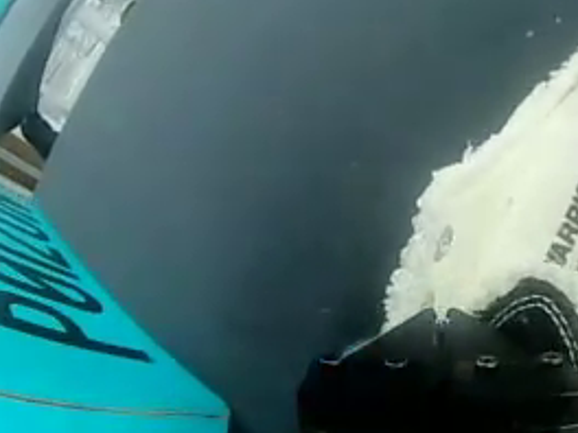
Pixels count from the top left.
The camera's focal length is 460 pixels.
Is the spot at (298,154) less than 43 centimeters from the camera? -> yes
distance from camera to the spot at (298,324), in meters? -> 0.244 meters
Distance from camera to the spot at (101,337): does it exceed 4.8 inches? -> yes
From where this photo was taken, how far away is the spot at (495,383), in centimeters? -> 8.1 centimeters
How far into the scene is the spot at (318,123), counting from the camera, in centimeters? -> 28.2 centimeters
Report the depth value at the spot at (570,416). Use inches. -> 2.7 inches
